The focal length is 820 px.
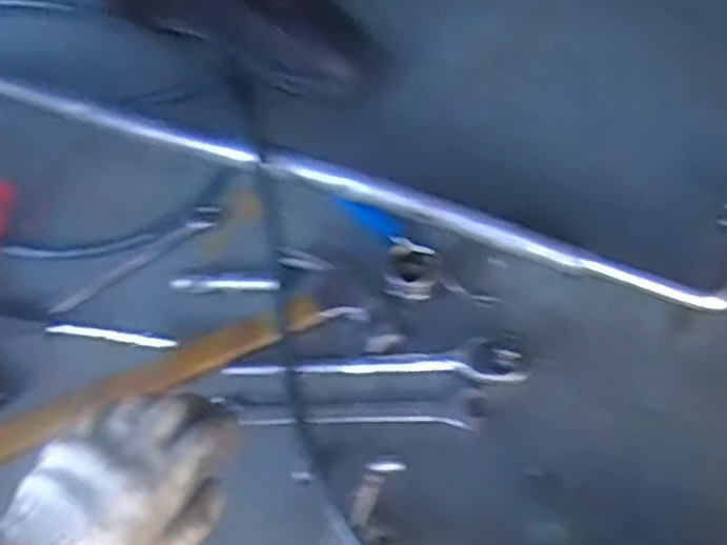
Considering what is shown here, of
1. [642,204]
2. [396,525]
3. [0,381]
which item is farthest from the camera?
[642,204]

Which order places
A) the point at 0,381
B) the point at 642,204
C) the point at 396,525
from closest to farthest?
the point at 396,525, the point at 0,381, the point at 642,204

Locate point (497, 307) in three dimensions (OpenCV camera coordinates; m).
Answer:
(0.117, 0.031, 0.710)

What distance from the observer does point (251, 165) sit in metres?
0.735

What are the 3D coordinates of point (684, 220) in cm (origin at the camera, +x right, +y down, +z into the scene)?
(30.4, -4.9, 76.1)

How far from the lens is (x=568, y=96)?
0.819 metres

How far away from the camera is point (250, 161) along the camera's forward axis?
2.410 ft

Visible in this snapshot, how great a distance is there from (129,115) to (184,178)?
0.104m

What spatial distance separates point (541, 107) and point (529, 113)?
13 millimetres

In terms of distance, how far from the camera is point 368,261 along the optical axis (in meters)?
0.728

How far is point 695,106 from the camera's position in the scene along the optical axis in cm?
79.3

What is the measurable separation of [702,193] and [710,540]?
1.086ft

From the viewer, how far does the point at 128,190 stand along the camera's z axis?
2.556ft

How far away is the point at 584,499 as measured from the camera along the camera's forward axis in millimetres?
591

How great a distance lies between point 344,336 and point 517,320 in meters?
0.150

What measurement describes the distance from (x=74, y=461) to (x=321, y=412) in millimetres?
219

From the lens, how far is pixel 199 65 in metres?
0.814

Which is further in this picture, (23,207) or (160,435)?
(23,207)

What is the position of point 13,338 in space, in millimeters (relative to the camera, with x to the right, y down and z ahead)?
(-294, 55, 706)

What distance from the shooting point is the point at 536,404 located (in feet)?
2.118

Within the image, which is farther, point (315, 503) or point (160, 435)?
point (315, 503)

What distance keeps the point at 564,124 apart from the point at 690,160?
127 mm
